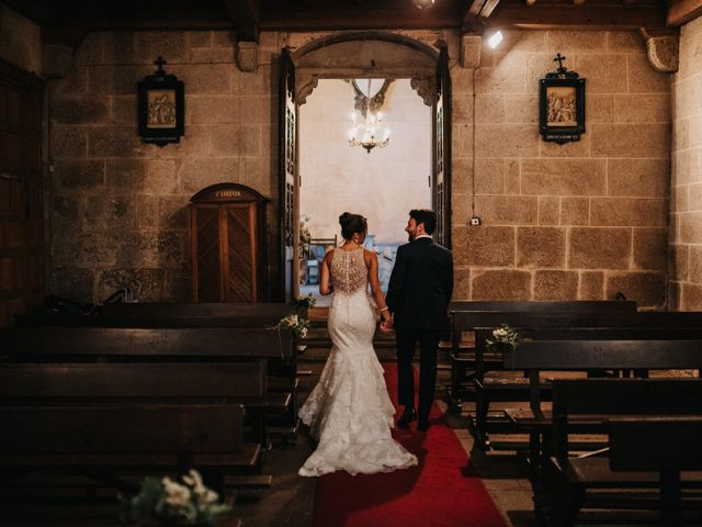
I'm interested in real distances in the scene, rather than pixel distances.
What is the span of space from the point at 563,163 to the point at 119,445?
24.0ft

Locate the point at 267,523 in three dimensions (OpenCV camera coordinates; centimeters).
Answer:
(-44, 136, 370)

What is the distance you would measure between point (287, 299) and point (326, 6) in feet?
11.9

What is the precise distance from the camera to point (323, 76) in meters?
9.54

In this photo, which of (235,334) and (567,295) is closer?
(235,334)

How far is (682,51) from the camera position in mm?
8422

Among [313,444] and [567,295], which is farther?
[567,295]

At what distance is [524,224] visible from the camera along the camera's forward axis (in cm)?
882

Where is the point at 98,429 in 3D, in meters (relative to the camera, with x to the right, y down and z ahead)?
(-0.94, 0.62, 2.64)

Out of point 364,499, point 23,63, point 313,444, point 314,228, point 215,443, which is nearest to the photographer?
point 215,443

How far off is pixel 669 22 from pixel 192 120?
5874 mm

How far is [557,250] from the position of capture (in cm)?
881

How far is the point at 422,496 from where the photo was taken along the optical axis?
4.05 meters

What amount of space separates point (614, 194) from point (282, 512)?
6.52 metres

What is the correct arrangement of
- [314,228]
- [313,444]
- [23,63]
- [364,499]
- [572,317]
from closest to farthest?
[364,499]
[313,444]
[572,317]
[23,63]
[314,228]

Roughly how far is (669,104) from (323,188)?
10.4m

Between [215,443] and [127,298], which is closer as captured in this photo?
[215,443]

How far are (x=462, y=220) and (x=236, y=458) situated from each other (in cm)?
605

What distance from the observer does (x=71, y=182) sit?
886 centimetres

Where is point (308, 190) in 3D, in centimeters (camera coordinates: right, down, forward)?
(-107, -185, 1797)

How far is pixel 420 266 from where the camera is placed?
543 cm

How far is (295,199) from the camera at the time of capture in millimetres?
9359

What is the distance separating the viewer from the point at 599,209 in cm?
878
